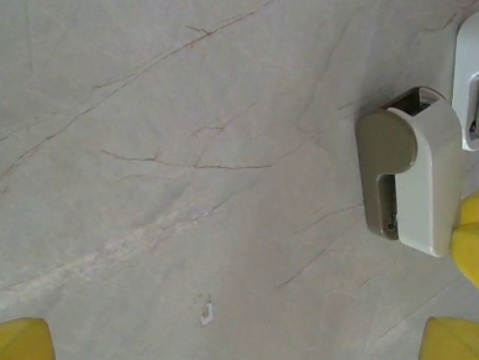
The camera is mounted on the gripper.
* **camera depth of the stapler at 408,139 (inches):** 7
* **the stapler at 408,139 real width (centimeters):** 4
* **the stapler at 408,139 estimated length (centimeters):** 6
